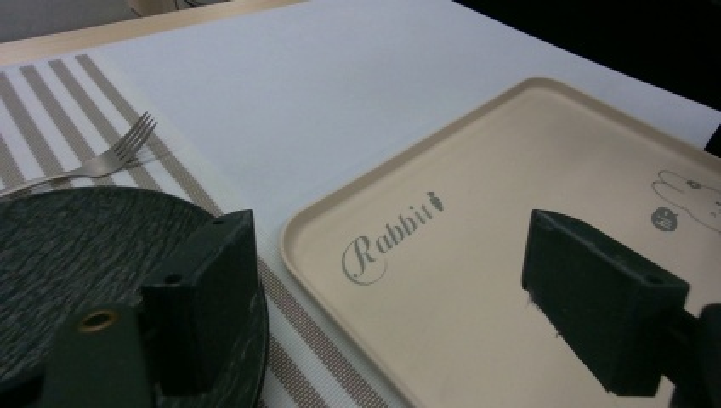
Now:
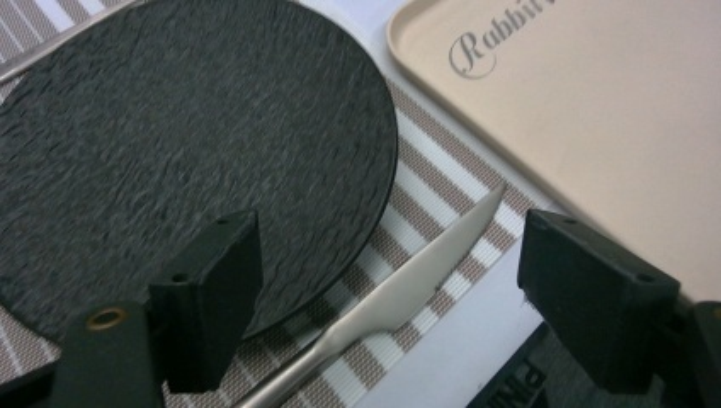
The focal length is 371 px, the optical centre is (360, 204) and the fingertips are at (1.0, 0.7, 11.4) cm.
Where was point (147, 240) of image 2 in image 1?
out of view
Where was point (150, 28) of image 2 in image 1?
[35, 218]
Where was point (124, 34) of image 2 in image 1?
[4, 224]
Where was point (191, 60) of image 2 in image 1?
[71, 253]
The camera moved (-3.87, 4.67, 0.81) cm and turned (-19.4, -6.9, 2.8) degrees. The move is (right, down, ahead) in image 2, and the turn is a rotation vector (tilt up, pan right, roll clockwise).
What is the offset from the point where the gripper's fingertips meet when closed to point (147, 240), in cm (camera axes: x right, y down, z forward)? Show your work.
In image 1: out of view, so can't triangulate
Depth by eye ≈ 17.8 cm
Right of the camera = (x - centre x) × depth / focal length = (147 - 360) × 17.8 / 371 = -10.2 cm
Down from the camera = (y - centre y) × depth / focal length = (240 - 204) × 17.8 / 371 = 1.7 cm
Offset = (right, down, depth) - fingertips = (-10.2, 1.7, 17.8) - (1.0, 0.7, 11.4) = (-11.2, 1.0, 6.4) cm
Would closing now pinch that exact spot? no
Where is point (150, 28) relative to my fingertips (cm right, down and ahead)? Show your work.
In image 1: (35, 218)
Lens distortion: small
Without the rotation = (35, 218) rotated by (19.4, 6.9, -2.8) degrees = (95, 108)
Shift in y = 108 - 28 = 80 px
Pixels from centre = 108 - 204 = -96 px
Depth = (focal length × move down - pixels from centre × move ahead) / shift = (371 × 4.67 - (-96) × 0.81) / 80 = (1732.57 - (-77.76)) / 80 = 1810.33 / 80 = 22.6 cm
Right of the camera ≈ -13.0 cm
Down from the camera ≈ -10.9 cm
Offset = (right, down, depth) - fingertips = (-13.0, -10.9, 22.6) - (1.0, 0.7, 11.4) = (-14.0, -11.6, 11.2) cm
Would closing now pinch that exact spot? no
